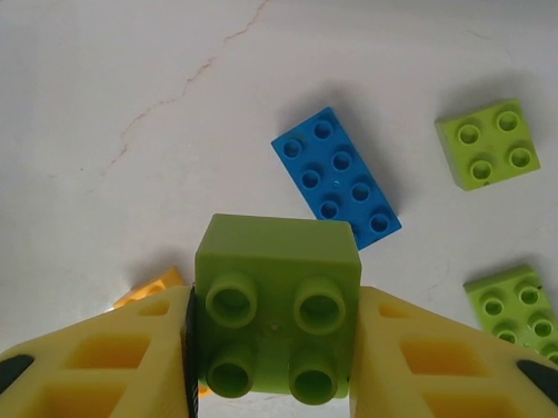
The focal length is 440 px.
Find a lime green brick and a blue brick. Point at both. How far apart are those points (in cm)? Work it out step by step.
Lime green brick: at (509, 300), depth ~ 19.9 cm
Blue brick: at (317, 152), depth ~ 19.7 cm
Offset across the image ~ 11.2 cm
Depth offset = 19.9 - 19.7 = 0.2 cm
Total distance = sqrt(offset across the image**2 + depth offset**2) = sqrt(11.2**2 + 0.2**2) = 11.2 cm
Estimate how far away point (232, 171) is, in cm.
22.5
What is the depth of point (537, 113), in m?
0.197
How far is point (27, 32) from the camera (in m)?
0.238
